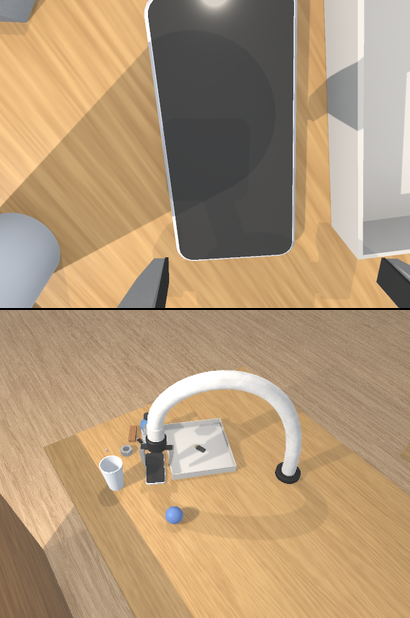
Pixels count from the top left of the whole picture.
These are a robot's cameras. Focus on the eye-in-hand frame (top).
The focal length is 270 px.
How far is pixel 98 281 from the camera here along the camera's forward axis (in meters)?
0.18

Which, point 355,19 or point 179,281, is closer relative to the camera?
point 355,19

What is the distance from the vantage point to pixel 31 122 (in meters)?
0.15

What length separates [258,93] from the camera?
0.430ft

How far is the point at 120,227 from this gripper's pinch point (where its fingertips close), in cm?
10.2

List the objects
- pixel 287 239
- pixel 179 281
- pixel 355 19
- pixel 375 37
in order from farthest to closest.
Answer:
1. pixel 179 281
2. pixel 287 239
3. pixel 375 37
4. pixel 355 19

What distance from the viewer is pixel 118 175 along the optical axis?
0.506ft

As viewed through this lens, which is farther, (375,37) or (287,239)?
(287,239)

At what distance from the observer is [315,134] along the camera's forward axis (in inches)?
5.70

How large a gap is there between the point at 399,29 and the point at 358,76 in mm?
45

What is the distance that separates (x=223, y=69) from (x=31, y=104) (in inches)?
4.09

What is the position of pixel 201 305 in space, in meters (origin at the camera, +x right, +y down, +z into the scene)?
(-0.003, 0.103, 0.181)

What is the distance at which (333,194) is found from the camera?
15.1cm

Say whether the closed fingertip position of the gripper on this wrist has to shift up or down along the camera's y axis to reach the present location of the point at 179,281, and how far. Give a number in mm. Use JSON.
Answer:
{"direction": "down", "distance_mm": 41}

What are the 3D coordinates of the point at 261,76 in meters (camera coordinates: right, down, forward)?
(0.027, -0.038, 0.129)

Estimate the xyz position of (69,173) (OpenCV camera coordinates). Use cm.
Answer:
(-7.9, 1.1, 15.4)

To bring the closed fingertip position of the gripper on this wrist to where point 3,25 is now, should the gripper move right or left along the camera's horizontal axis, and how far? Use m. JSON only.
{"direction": "left", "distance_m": 0.125}

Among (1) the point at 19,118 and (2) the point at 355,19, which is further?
(1) the point at 19,118

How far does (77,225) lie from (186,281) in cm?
7.7

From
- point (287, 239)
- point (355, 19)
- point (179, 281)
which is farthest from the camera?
point (179, 281)

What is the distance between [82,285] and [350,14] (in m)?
0.21

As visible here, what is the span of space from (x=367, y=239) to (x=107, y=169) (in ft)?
0.48

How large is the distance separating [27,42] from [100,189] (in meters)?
0.08

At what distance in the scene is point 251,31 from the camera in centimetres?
12.3

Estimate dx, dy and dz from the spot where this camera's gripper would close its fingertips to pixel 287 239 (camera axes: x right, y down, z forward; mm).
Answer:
(22, 7, 57)

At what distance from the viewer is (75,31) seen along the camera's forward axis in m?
0.13

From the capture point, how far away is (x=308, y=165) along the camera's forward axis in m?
0.15
